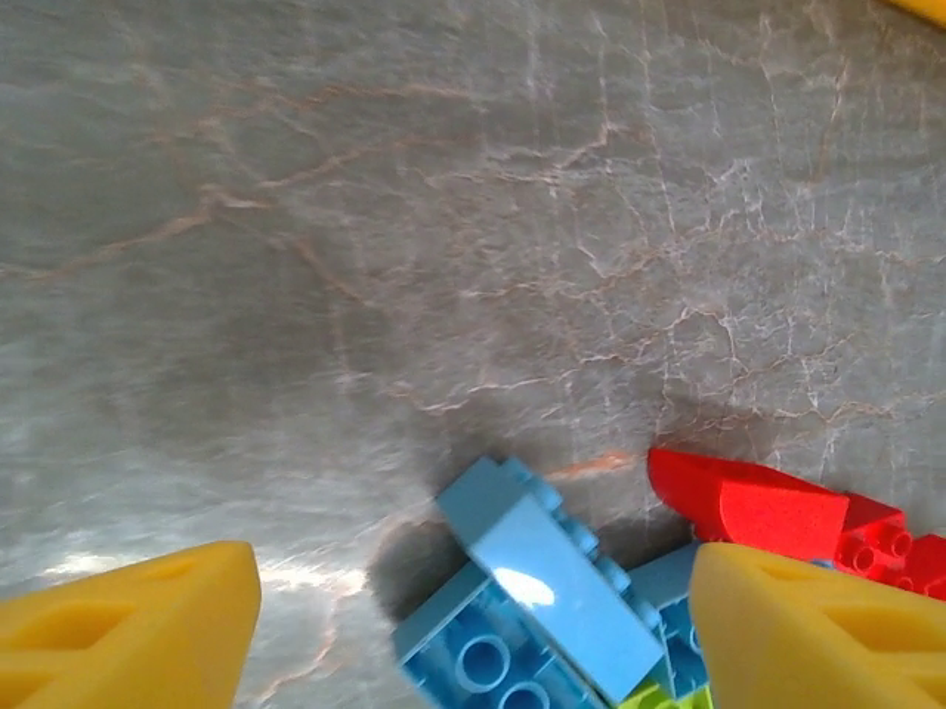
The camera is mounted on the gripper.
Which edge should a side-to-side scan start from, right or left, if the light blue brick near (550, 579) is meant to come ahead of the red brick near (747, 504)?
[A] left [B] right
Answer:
A
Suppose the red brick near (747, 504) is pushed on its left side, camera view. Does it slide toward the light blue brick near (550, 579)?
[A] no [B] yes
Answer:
A
